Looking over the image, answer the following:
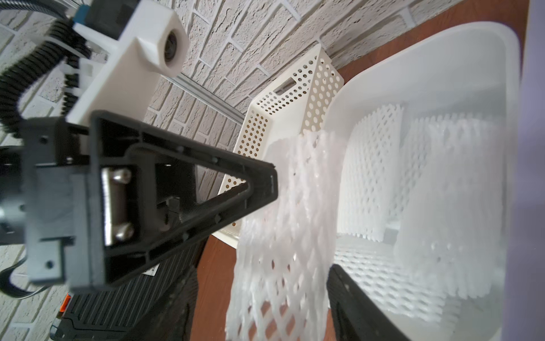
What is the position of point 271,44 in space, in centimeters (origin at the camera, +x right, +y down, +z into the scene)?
(1.9, -26.4, 44.1)

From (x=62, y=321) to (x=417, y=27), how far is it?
863 mm

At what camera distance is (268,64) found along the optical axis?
49.8 centimetres

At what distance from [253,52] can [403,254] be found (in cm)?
48.7

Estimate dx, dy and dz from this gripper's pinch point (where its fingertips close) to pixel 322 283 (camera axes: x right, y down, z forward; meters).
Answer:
(0.029, 0.004, 0.002)

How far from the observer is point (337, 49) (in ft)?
1.267

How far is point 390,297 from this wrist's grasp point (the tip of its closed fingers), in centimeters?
11.3

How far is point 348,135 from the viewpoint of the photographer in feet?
0.848

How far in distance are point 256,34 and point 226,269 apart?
0.512 m

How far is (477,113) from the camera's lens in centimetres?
16.7

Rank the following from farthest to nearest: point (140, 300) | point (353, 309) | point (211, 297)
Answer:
point (140, 300) → point (211, 297) → point (353, 309)

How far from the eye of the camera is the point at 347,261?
182mm

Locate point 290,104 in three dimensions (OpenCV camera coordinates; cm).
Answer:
(6.6, -14.2, 46.3)

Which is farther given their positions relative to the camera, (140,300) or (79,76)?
(140,300)

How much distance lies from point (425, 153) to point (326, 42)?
0.304 meters

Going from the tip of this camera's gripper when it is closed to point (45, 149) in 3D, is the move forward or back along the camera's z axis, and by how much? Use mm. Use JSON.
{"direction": "back", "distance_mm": 18}

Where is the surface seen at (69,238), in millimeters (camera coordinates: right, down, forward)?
(-83, 29, 82)

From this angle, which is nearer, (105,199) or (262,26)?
(105,199)

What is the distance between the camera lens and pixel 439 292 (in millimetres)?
129

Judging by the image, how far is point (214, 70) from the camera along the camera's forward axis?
60.8 centimetres

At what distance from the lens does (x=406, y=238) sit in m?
0.163

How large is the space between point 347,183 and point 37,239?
0.248m

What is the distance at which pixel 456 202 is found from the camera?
151 millimetres

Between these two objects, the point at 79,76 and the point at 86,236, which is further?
the point at 79,76

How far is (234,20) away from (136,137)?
1.468 feet

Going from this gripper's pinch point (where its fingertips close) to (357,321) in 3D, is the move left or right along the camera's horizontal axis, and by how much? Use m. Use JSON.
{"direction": "right", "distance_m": 0.033}

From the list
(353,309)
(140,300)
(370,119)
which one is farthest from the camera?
(140,300)
